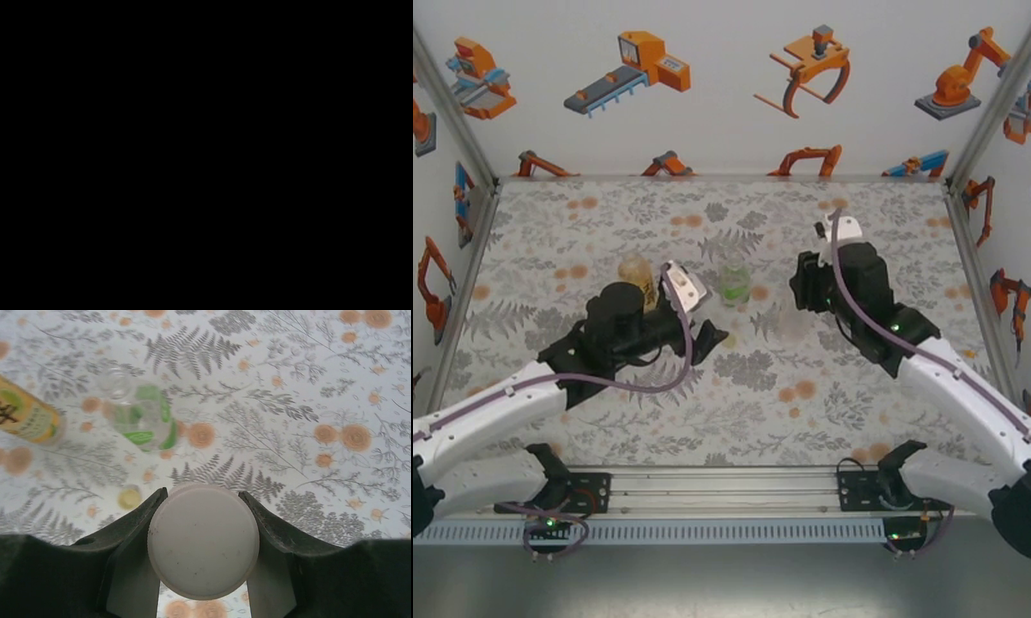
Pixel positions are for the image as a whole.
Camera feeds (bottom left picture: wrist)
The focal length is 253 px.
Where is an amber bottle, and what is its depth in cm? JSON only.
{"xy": [25, 416], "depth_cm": 32.7}
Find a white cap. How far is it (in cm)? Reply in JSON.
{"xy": [204, 543], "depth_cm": 9.2}
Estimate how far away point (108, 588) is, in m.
0.060
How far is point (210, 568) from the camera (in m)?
0.091
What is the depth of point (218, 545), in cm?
9.2
